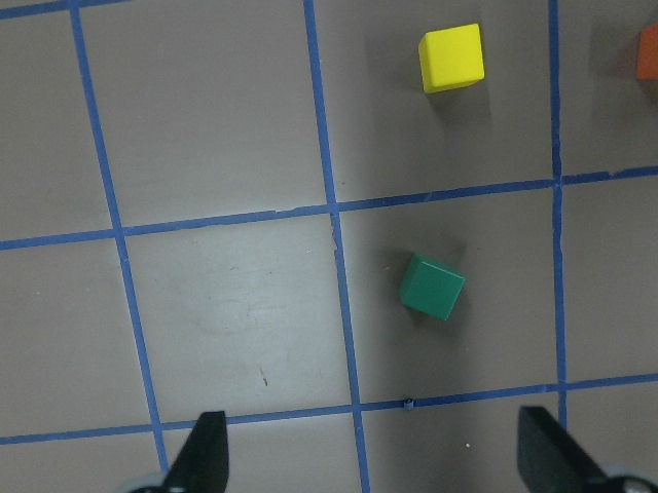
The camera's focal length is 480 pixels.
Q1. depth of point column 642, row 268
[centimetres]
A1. 52.4 cm.

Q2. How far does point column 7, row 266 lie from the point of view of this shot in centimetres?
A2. 53.2 cm.

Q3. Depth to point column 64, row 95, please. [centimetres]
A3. 49.5 cm.

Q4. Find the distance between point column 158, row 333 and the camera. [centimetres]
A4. 54.5 cm.

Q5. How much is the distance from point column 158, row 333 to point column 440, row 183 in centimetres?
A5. 35.7 cm.

